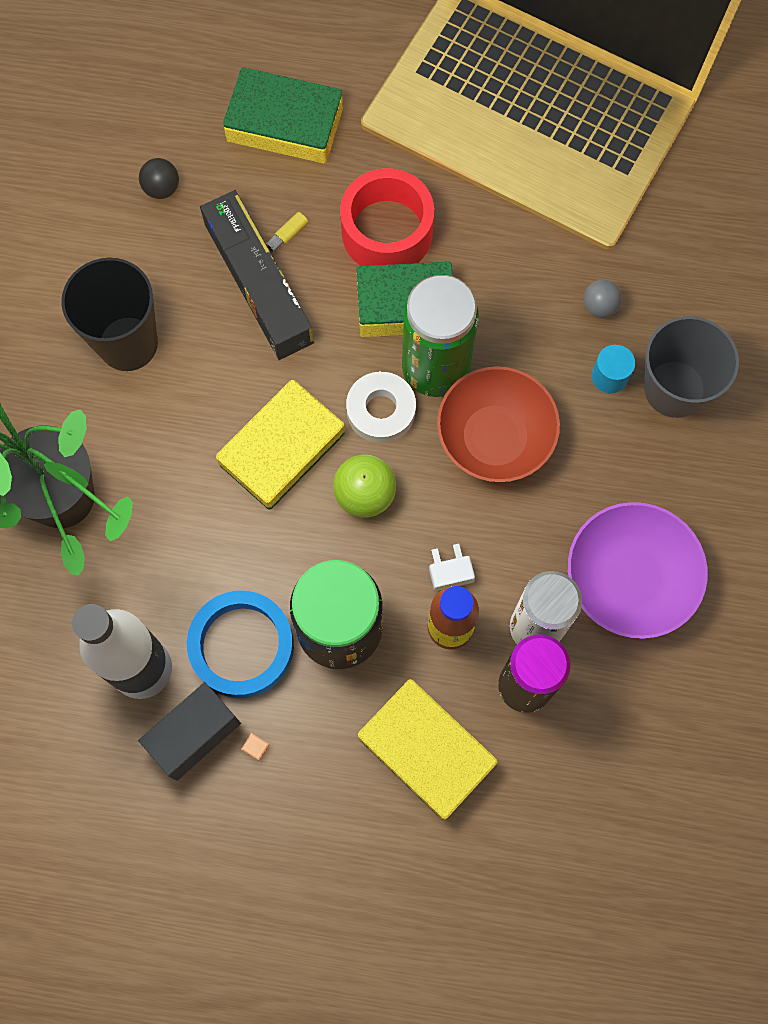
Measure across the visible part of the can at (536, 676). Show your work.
Real span ≈ 5.1 cm
Edge pixels: (511, 654), (555, 693)
Span in the image = √((555 - 511)² + (693 - 654)²) = 59 px
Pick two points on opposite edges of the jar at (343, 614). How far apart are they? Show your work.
Real span ≈ 8.3 cm
Edge pixels: (290, 614), (382, 614)
Span in the image = 382 - 290 = 92 px
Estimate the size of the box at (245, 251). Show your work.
Real span ≈ 18.5 cm
Edge pixels: (216, 198), (299, 350)
Span in the image = √((299 - 216)² + (350 - 198)²) = 173 px
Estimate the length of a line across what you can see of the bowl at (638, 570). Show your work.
Real span ≈ 13.5 cm
Edge pixels: (611, 506), (665, 633)
Span in the image = √((665 - 611)² + (633 - 506)²) = 138 px
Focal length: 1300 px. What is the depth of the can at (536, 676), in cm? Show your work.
Distance = focal length · real span / span in the image = 1300 · 5.1 / 59 = 112.4 cm
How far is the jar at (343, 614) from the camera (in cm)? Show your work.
Distance = focal length · real span / span in the image = 1300 · 8.3 / 92 = 117.3 cm
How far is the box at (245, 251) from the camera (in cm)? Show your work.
Distance = focal length · real span / span in the image = 1300 · 18.5 / 173 = 139.0 cm
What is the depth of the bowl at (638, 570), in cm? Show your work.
Distance = focal length · real span / span in the image = 1300 · 13.5 / 138 = 127.2 cm
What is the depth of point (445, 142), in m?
1.423
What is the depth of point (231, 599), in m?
1.270
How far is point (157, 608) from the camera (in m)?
1.292
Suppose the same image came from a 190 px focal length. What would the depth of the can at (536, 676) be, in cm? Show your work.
Distance = focal length · real span / span in the image = 190 · 5.1 / 59 = 16.4 cm
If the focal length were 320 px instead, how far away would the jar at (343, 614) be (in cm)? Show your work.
Distance = focal length · real span / span in the image = 320 · 8.3 / 92 = 28.9 cm
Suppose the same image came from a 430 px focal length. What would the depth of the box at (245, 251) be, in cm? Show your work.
Distance = focal length · real span / span in the image = 430 · 18.5 / 173 = 46.0 cm
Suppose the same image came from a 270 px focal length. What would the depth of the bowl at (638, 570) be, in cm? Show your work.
Distance = focal length · real span / span in the image = 270 · 13.5 / 138 = 26.4 cm
